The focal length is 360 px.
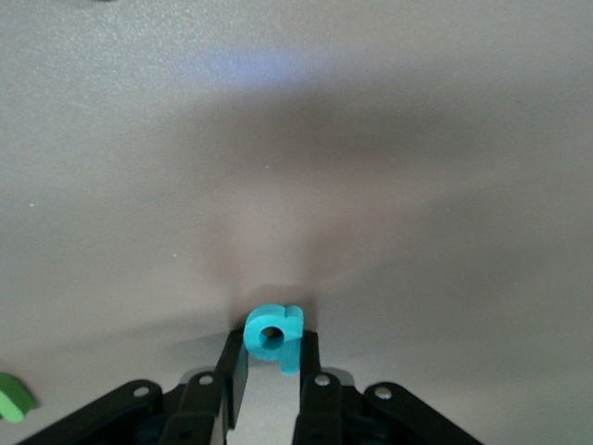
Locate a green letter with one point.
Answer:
[14,400]

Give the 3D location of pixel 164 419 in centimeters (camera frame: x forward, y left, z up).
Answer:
(10.6, 4.0, -5.8)

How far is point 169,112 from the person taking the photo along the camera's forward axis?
4.78 inches

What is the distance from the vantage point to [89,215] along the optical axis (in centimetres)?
13.3

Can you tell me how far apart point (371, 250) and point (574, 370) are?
0.122 meters

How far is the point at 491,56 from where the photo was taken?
0.389ft

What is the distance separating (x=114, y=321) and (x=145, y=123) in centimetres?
8.5

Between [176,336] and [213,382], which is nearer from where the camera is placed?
[213,382]

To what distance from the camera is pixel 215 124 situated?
0.405 feet

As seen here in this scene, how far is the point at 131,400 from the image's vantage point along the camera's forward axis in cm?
10.5

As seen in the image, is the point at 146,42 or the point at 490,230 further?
the point at 490,230

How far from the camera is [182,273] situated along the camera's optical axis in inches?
5.66

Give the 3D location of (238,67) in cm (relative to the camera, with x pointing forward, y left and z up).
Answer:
(11.7, 2.0, 5.1)

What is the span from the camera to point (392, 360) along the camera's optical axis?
0.164 meters

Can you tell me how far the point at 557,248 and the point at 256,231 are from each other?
12.3cm

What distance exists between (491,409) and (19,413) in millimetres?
222

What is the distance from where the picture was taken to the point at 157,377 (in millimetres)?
163
